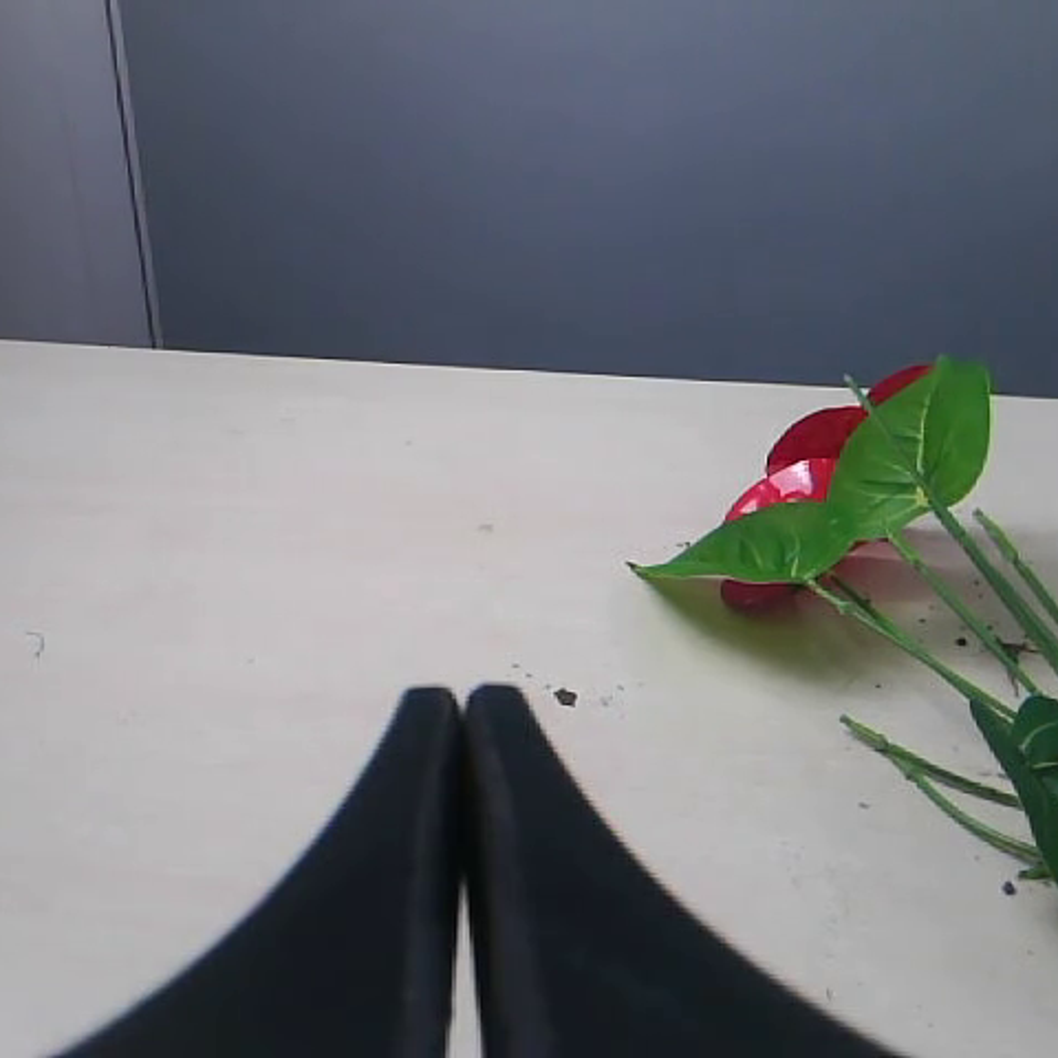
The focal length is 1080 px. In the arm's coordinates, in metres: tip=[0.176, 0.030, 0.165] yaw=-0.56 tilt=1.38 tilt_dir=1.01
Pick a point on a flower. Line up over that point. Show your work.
Flower: pixel (801, 461)
Where the gripper would land: below the picture
Gap right in the picture ≈ 0.163 m
Gap up in the picture ≈ 0.336 m
Picture right, in the arm's axes = (cos(yaw), sin(yaw)) = (cos(-0.56), sin(-0.56)) = (0.847, -0.531)
Picture up, in the arm's axes = (-sin(yaw), cos(yaw)) = (0.531, 0.847)
Move = gap right · picture right + gap up · picture up = 0.163 · (0.847, -0.531) + 0.336 · (0.531, 0.847) = (0.316, 0.198) m
Target = tip + move = (0.176, 0.030) + (0.316, 0.198) = (0.492, 0.228) m
Distance to move = √(0.316² + 0.198²) = 0.373 m
Lined up already (within 0.02 m)? 0.373 ≥ 0.02, so no
